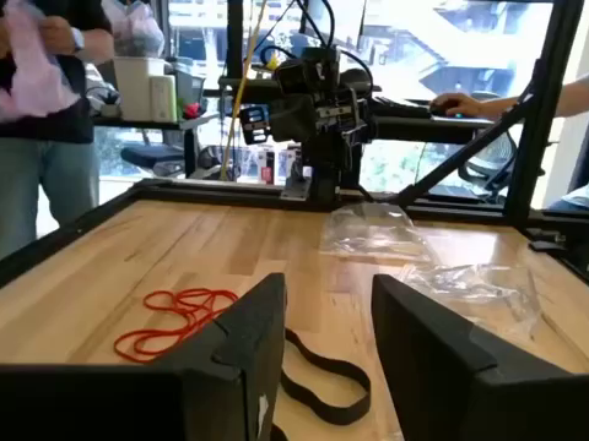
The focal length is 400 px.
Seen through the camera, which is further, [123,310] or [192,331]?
[123,310]

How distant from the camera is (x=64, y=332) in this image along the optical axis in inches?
14.99

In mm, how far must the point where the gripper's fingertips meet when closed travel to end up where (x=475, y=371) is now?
55

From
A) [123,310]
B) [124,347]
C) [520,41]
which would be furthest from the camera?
[520,41]

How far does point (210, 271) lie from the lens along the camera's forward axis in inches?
20.11

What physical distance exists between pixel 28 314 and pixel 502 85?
2877 mm

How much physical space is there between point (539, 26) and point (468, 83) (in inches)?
20.08

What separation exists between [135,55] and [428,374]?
5.337 feet

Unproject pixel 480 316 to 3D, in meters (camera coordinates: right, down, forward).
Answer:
(0.207, 0.107, 0.440)

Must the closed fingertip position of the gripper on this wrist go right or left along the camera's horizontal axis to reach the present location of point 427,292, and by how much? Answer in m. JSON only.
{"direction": "right", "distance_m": 0.152}

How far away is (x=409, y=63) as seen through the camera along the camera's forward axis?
2.570 meters

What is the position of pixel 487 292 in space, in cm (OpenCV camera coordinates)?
(24.0, 8.9, 49.0)

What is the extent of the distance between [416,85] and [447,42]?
307mm

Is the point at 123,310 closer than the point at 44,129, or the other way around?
the point at 123,310

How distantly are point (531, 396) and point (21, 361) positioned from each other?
410 mm

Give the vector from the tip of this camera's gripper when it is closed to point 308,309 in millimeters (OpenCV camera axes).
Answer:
(5, 78, 328)

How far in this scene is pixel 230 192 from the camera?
0.814 metres

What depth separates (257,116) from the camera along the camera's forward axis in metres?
0.608

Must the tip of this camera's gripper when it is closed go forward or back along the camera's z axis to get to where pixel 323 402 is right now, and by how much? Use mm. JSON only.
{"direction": "forward", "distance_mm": 193}

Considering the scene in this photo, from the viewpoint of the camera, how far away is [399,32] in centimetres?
251.3

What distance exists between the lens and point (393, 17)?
2485 mm

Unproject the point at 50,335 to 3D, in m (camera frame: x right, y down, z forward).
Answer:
(-0.233, 0.110, 0.376)

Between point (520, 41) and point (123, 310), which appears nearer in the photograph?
point (123, 310)

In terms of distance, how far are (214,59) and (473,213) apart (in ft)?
7.971

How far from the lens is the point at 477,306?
0.456 metres

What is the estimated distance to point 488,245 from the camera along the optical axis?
2.099 feet

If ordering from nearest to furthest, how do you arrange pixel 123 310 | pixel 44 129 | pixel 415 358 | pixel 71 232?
pixel 415 358
pixel 123 310
pixel 71 232
pixel 44 129
